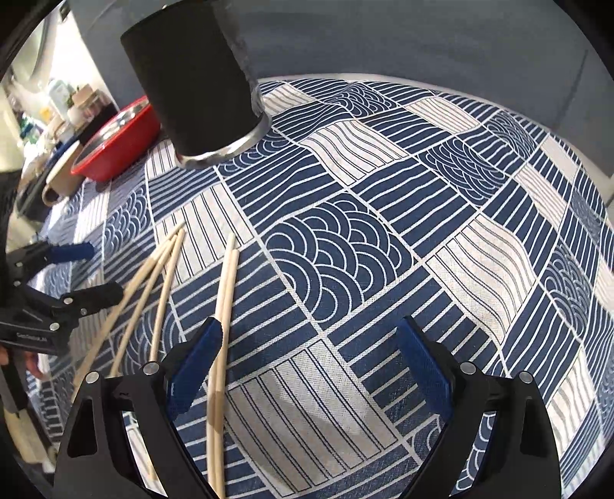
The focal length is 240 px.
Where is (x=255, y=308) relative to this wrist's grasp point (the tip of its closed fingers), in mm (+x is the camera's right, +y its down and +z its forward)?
(-31, -6, 4)

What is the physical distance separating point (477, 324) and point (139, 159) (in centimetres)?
40.2

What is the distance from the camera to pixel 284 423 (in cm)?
10.0

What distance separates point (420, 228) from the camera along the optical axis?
144mm

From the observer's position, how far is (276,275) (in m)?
0.141

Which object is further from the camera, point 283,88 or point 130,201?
point 283,88

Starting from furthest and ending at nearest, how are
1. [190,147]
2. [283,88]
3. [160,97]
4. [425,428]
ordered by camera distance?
[283,88] → [190,147] → [160,97] → [425,428]

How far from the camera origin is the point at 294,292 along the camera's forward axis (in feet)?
0.442

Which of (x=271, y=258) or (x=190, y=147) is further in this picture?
(x=190, y=147)

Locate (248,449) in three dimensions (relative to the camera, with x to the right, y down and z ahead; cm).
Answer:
(-3.2, 10.5, 9.3)

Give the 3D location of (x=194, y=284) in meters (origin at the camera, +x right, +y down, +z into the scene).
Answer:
(-0.075, 0.020, 0.146)

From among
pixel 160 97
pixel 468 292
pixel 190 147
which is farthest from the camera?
pixel 190 147

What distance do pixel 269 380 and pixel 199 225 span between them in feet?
0.406

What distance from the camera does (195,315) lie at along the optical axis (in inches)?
5.30

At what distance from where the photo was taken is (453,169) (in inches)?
6.59

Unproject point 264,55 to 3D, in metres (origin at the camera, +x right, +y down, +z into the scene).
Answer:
(-0.064, -0.307, 0.263)

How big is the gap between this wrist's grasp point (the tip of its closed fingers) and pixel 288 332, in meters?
0.013

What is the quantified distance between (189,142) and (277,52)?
21.9cm

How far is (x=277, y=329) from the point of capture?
0.412ft

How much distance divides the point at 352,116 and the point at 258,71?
0.690ft

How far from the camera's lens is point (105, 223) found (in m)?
0.198

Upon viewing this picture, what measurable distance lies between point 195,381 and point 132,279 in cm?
12.9

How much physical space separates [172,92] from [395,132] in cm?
20.7

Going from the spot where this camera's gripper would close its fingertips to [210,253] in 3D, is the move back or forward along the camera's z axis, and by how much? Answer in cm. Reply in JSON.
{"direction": "forward", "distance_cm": 2.6}

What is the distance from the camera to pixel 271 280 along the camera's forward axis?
0.460ft

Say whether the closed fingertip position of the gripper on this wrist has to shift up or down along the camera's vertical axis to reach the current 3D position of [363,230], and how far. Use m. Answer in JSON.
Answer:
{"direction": "up", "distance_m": 0.052}
